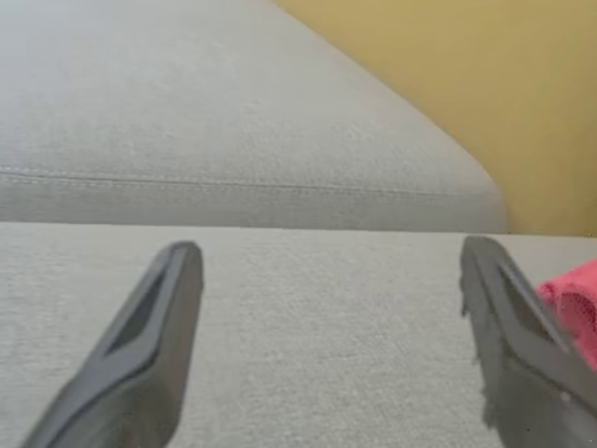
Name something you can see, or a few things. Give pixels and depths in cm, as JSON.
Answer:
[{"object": "rounded yellow backrest", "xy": [542, 2], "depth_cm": 69.3}]

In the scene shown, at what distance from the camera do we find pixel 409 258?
0.388 m

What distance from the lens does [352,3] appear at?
3.607ft

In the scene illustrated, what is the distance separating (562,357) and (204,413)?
180mm

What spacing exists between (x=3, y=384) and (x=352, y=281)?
17.6cm

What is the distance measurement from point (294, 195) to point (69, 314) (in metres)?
0.300

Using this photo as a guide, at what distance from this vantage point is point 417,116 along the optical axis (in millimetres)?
801

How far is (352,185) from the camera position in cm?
58.1

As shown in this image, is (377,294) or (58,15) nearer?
(377,294)

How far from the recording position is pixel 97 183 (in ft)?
1.620

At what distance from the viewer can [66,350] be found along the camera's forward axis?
0.839ft

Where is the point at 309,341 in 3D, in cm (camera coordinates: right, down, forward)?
(0.5, 5.1, 29.0)

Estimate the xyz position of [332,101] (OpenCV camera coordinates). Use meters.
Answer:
(0.035, -0.130, 0.692)

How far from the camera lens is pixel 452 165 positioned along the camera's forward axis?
668 mm

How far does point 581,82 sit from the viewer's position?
2.104 ft

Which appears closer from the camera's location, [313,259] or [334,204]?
[313,259]

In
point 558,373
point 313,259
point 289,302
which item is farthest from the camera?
point 313,259

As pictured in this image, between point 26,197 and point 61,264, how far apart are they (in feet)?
0.589
